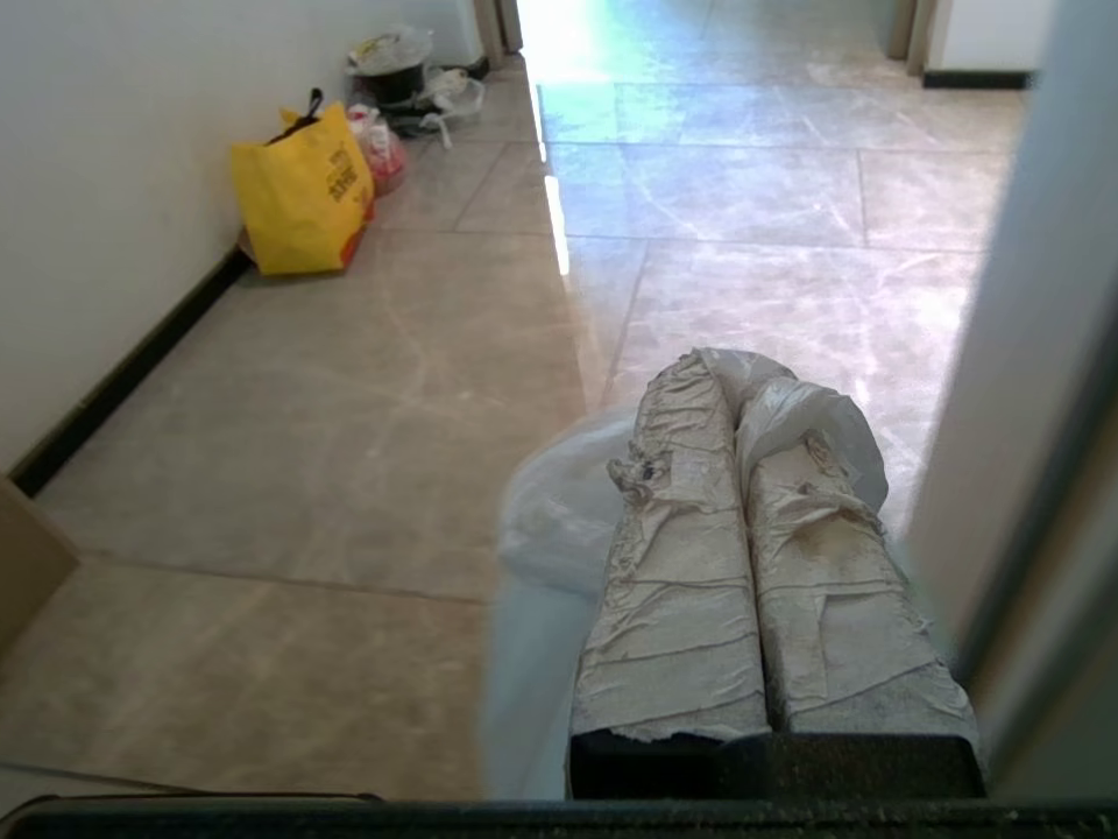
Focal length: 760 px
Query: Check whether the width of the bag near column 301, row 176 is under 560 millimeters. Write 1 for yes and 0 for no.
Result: 1
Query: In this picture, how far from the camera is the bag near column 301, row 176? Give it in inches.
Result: 52 inches
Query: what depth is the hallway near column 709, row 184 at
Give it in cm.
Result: 163 centimeters
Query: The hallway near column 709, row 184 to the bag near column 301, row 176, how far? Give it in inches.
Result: 32 inches
